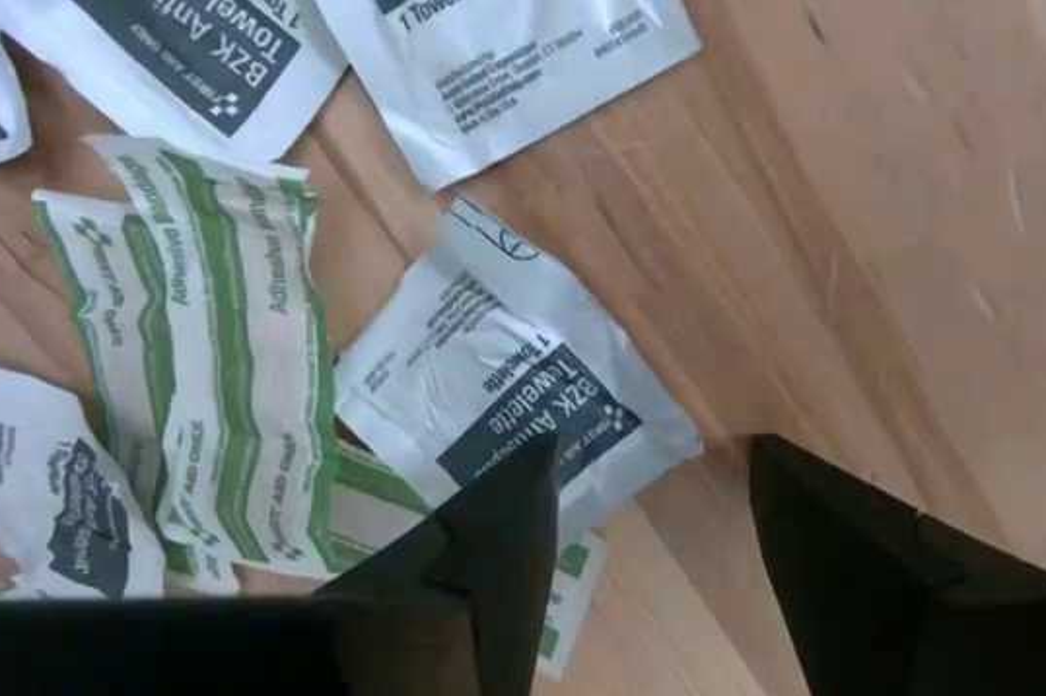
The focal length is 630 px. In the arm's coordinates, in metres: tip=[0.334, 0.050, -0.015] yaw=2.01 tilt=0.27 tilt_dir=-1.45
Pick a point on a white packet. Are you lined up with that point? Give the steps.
White packet: pixel (485, 69)
Spot straight below the gripper: (662, 456)
Offset right in the picture ≈ -0.025 m
Offset up in the picture ≈ 0.062 m
Picture right, in the arm's axes = (cos(yaw), sin(yaw)) = (cos(2.01), sin(2.01)) = (-0.425, 0.905)
Picture up, in the arm's axes = (-sin(yaw), cos(yaw)) = (-0.905, -0.425)
Move = offset right × picture right + offset up × picture up = -0.025 × (-0.425, 0.905) + 0.062 × (-0.905, -0.425) = (-0.045, -0.049) m
New position = tip + move = (0.334, 0.050) + (-0.045, -0.049) = (0.289, 0.001) m
Distance to move = √((-0.045)² + (-0.049)²) = 0.067 m
Lined up (within 0.02 m)? 0.067 ≥ 0.02, so no
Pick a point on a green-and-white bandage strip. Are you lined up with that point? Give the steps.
Green-and-white bandage strip: pixel (226, 212)
Spot straight below the gripper: (662, 456)
Offset right in the picture ≈ -0.073 m
Offset up in the picture ≈ 0.041 m
Picture right, in the arm's axes = (cos(yaw), sin(yaw)) = (cos(2.01), sin(2.01)) = (-0.425, 0.905)
Picture up, in the arm's axes = (-sin(yaw), cos(yaw)) = (-0.905, -0.425)
Move = offset right × picture right + offset up × picture up = -0.073 × (-0.425, 0.905) + 0.041 × (-0.905, -0.425) = (-0.006, -0.083) m
New position = tip + move = (0.334, 0.050) + (-0.006, -0.083) = (0.328, -0.033) m
Distance to move = √((-0.006)² + (-0.083)²) = 0.083 m
Lined up (within 0.02 m)? 0.083 ≥ 0.02, so no
